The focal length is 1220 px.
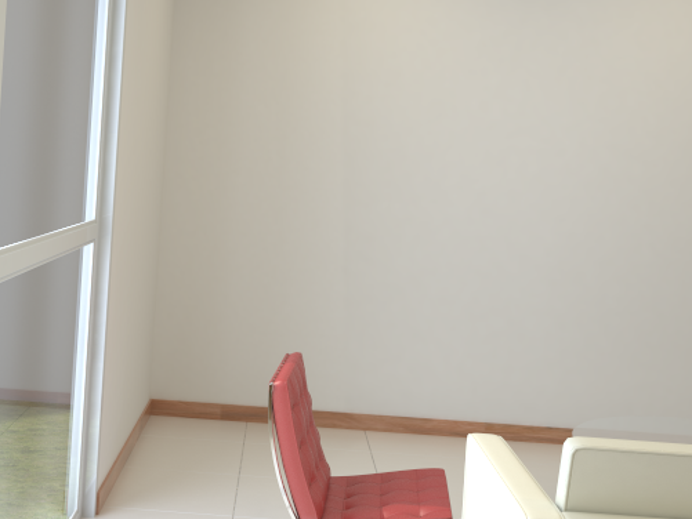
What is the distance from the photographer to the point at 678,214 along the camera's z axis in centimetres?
741

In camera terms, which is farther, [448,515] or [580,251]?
[580,251]

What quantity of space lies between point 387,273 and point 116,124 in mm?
2626

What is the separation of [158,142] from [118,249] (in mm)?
1514

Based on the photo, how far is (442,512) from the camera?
14.2 ft

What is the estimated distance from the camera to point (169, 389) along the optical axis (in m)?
7.34

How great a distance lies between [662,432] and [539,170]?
6.32ft

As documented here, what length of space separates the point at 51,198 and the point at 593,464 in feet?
6.52

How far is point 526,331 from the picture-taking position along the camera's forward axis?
24.3ft

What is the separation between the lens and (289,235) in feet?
24.0

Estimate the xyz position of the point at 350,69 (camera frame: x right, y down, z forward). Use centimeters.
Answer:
(3, -113, 724)

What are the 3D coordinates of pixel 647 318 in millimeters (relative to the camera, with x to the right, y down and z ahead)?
(1757, 334, 7448)

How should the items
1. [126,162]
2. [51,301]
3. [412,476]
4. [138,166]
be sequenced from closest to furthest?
[51,301]
[412,476]
[126,162]
[138,166]

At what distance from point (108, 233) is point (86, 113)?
0.67 m

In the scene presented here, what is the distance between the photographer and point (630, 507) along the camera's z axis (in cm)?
319

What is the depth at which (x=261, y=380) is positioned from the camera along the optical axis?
7366 mm

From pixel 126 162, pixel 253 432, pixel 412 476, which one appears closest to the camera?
pixel 412 476

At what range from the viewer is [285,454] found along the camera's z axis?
428 cm

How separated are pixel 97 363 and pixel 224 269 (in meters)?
2.17

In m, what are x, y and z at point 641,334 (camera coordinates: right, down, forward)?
(1.72, 0.43, 7.45)

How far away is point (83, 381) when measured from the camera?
5100 mm

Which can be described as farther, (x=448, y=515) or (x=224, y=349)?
(x=224, y=349)

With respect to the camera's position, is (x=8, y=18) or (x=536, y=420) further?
(x=536, y=420)
